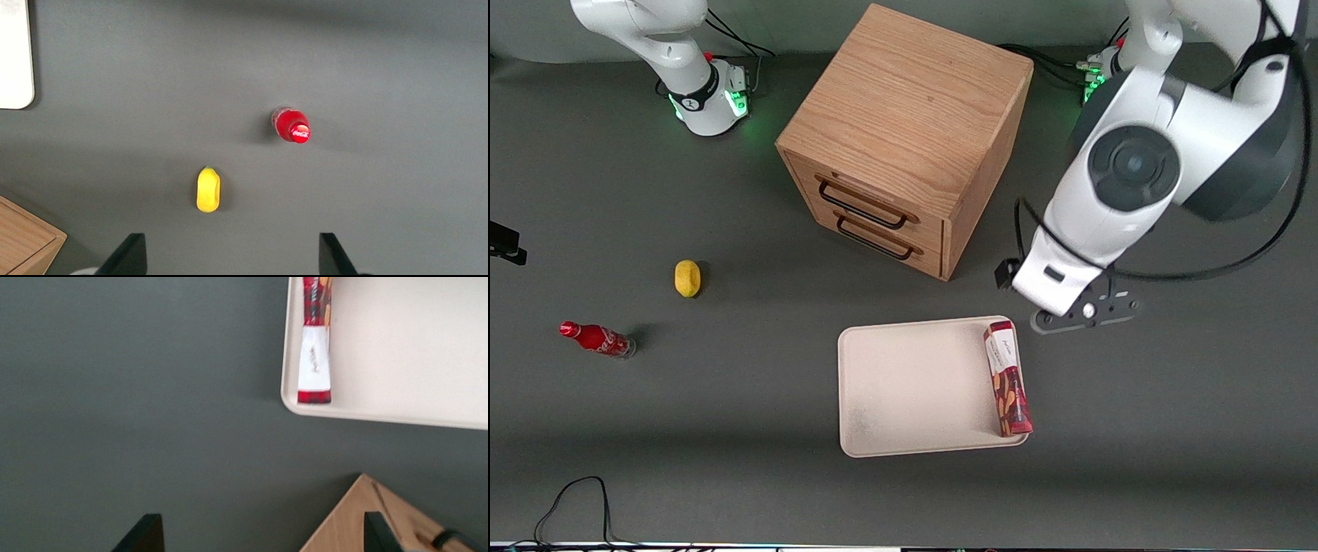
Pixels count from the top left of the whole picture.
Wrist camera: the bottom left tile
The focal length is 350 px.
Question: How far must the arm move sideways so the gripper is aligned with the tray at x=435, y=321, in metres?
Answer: right 0.22

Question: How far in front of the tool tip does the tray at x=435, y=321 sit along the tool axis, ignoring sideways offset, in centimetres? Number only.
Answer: 33

